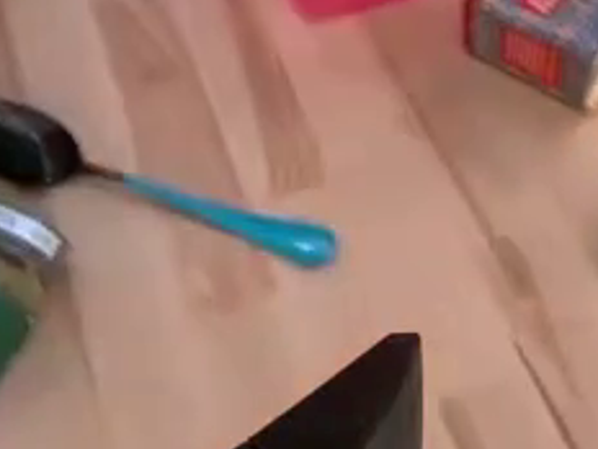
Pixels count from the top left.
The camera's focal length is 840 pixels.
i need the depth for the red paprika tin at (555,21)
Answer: 40.7 cm
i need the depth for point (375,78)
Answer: 45.9 cm
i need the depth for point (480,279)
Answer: 38.8 cm
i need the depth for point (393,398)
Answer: 8.5 cm
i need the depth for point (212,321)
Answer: 39.8 cm
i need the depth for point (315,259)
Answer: 40.3 cm
